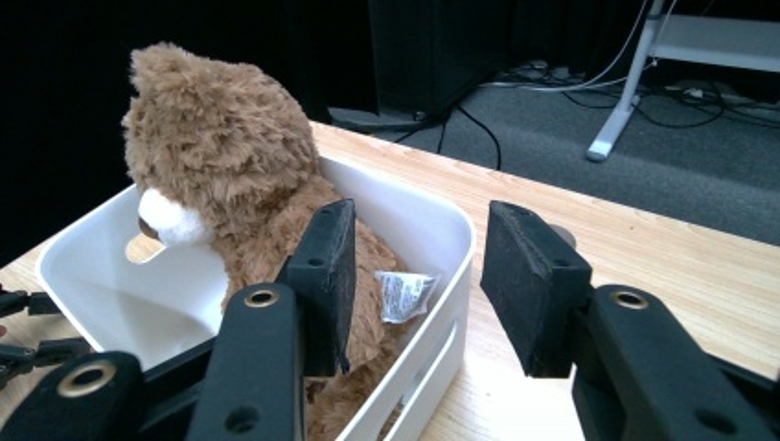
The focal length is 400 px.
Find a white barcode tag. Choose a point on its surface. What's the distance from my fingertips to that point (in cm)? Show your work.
Where the fingertips would meet: at (420, 243), depth ~ 11.2 cm
White barcode tag: at (407, 289), depth ~ 27.1 cm
Forward = object depth - fingertip depth = 27.1 - 11.2 = 15.9 cm
Right of the fingertips ~ 0.4 cm
Down from the fingertips ~ 4.0 cm
Total distance = sqrt(forward**2 + right**2 + down**2) = sqrt(15.9**2 + 0.4**2 + 4.0**2) = 16.4 cm
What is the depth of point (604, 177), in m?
1.352
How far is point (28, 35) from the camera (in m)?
0.980
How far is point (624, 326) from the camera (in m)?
0.063
